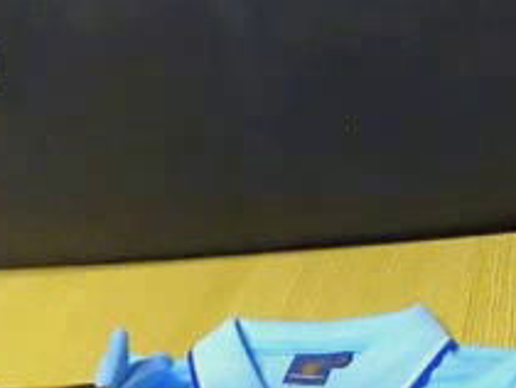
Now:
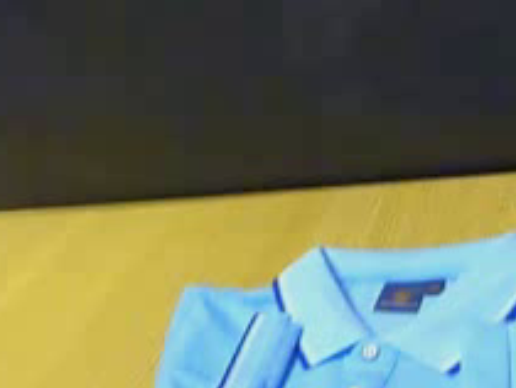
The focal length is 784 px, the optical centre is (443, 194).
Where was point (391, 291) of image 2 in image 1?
[301, 362]
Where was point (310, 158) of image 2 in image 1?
[229, 224]
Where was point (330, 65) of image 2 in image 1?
[243, 134]
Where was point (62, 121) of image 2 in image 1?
out of view
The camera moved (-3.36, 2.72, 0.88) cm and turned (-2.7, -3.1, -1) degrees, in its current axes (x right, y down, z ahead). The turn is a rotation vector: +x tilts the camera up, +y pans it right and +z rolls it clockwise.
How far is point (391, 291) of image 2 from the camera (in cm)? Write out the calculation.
In image 1: (301, 362)
Lens distortion: too large to triangulate
Estimated depth ≈ 47.6 cm
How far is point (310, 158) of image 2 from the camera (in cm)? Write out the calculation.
In image 1: (229, 224)
Lens distortion: too large to triangulate
Estimated depth ≈ 60.6 cm
